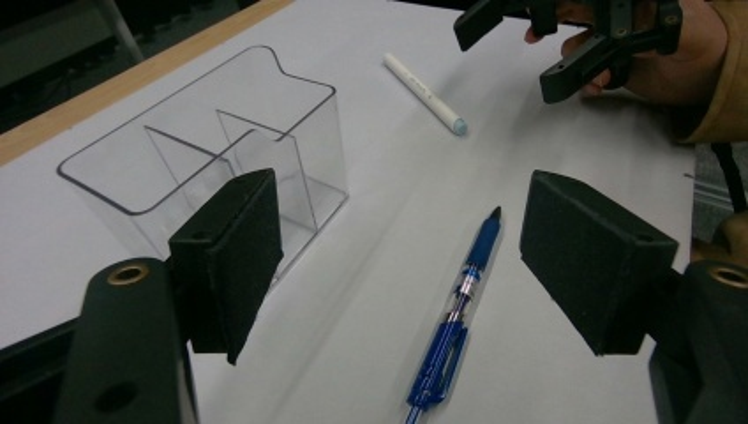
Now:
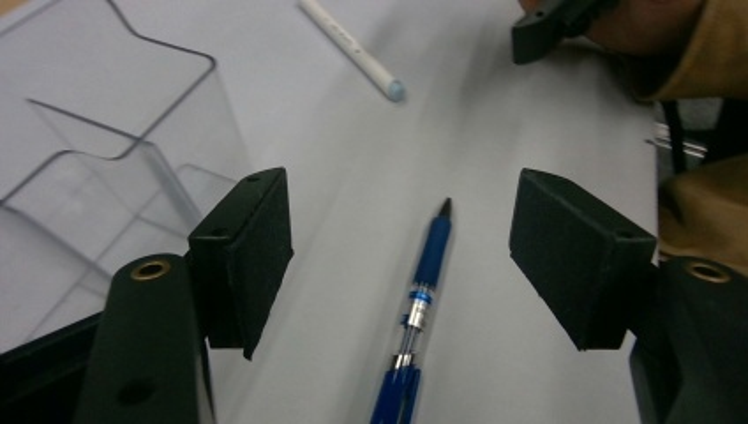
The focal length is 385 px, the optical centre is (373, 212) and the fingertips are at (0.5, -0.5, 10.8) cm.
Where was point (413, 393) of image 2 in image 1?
[460, 345]
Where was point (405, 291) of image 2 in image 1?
[459, 272]
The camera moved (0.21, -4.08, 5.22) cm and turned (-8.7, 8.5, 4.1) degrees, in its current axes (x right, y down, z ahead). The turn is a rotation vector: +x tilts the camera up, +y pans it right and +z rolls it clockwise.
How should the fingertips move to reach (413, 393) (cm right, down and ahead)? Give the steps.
Match in image 1: (460, 345)
Lens distortion: small
Corrected for the turn = (460, 345) rotated by (8.7, -8.5, -4.1) degrees = (406, 276)
Disparity in y = 276 − 393 = -117 px
Pixels from centre = 276 − 212 = 64 px
Depth = (focal length × move down − pixels from centre × move ahead) / disparity = (385 × (-4.08) − 64 × 5.22) / (-117) = (-1570.8 − 334.08) / (-117) = -1904.88 / (-117) = 16.3 cm
Right of the camera = (x − centre x) × depth / focal length = (413 − 373) × 16.3 / 385 = 1.7 cm
Down from the camera = (y − centre y) × depth / focal length = (393 − 212) × 16.3 / 385 = 7.7 cm
From the fingertips = (right, down, depth) − fingertips = (1.7, 7.7, 16.3) − (0.5, -0.5, 10.8) = (1.2, 8.2, 5.5) cm
Between the fingers? no
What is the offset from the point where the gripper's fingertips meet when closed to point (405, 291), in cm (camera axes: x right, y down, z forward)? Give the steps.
Match in image 1: (459, 272)
Lens distortion: small
Corrected for the turn = (459, 272) rotated by (8.7, -8.5, -4.1) degrees = (402, 208)
Disparity in y = 208 − 291 = -83 px
Pixels from centre = 208 − 212 = -4 px
Depth = (focal length × move down − pixels from centre × move ahead) / disparity = (385 × (-4.08) − (-4) × 5.22) / (-83) = (-1570.8 − (-20.88)) / (-83) = -1549.92 / (-83) = 18.7 cm
Right of the camera = (x − centre x) × depth / focal length = (405 − 373) × 18.7 / 385 = 1.6 cm
Down from the camera = (y − centre y) × depth / focal length = (291 − 212) × 18.7 / 385 = 3.8 cm
From the fingertips = (right, down, depth) − fingertips = (1.6, 3.8, 18.7) − (0.5, -0.5, 10.8) = (1.1, 4.3, 7.9) cm
Between the fingers? no
